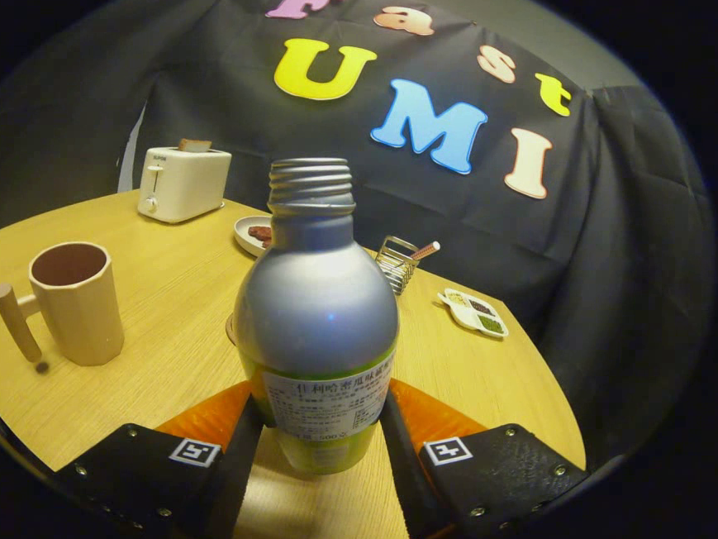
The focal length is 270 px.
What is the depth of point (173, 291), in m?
0.321
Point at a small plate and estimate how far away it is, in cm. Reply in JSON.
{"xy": [254, 221], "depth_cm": 59.0}
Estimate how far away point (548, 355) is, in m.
0.532
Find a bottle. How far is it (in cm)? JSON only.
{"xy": [316, 312], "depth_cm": 7.7}
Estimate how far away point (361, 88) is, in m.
0.611
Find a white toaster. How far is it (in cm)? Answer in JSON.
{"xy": [183, 175], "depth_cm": 46.4}
